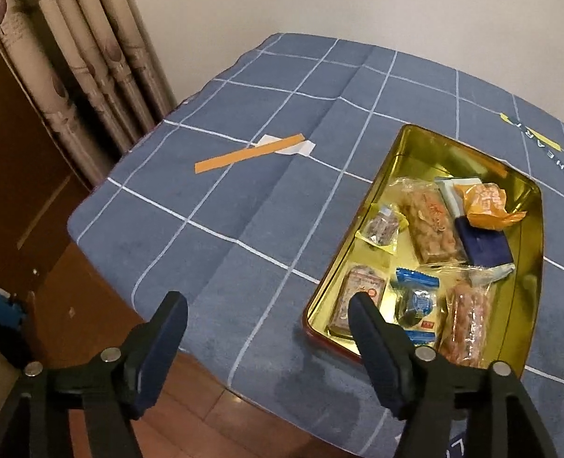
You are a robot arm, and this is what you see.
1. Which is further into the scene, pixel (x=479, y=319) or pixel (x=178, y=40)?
Pixel (x=178, y=40)
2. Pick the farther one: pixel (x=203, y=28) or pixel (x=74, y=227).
Pixel (x=203, y=28)
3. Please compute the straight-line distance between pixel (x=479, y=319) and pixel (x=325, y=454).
60.7 cm
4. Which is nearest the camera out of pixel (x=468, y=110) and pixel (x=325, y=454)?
Pixel (x=468, y=110)
